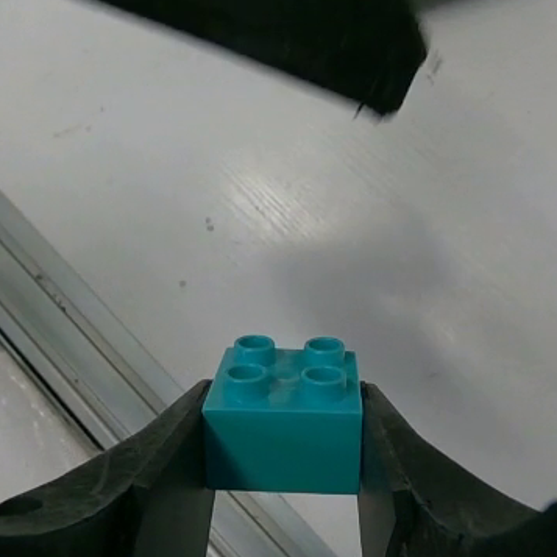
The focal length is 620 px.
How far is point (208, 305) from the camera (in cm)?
37.5
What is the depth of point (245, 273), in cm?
37.3
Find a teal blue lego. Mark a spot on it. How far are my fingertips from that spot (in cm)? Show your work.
Where the fingertips would meet: pixel (285, 397), depth ≈ 14.9 cm
Teal blue lego: pixel (284, 407), depth ≈ 11.9 cm
Ahead = object depth − fingertip depth = 11.9 − 14.9 = -3.0 cm
Right of the fingertips ≈ 0.1 cm
Down from the fingertips ≈ -0.2 cm
Straight-line distance = √(ahead² + right² + down²) = √((-3.0)² + 0.1² + (-0.2)²) = 3.0 cm
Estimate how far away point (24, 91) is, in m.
0.43
